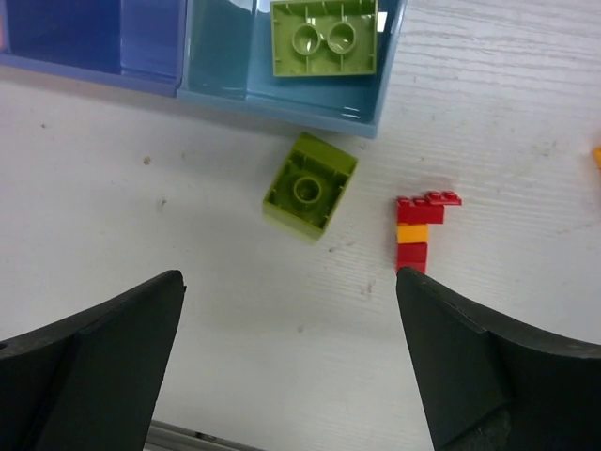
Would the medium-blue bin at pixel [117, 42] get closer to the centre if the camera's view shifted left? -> yes
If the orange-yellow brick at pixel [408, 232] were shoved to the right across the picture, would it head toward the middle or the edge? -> the edge
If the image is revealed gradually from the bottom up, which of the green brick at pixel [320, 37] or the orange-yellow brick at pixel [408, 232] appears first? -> the orange-yellow brick
